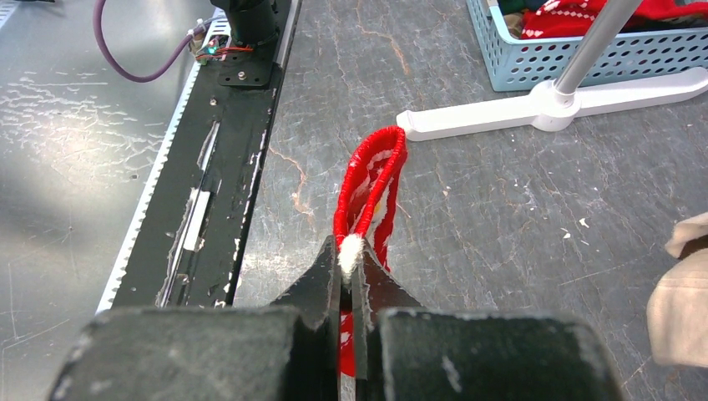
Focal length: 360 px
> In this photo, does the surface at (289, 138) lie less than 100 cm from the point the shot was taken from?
yep
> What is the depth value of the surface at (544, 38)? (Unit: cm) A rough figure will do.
39 cm
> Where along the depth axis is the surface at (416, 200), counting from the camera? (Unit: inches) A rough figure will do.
15 in
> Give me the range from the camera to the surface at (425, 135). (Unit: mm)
419 mm
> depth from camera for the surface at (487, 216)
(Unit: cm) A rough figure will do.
38 cm
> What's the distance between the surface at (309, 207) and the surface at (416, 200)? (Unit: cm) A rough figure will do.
12 cm
